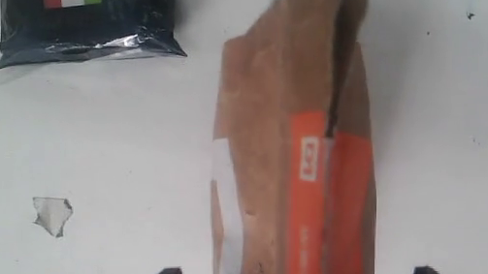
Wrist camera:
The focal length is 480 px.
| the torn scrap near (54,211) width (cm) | 1.8 |
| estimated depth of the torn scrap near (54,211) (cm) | 26.7 |
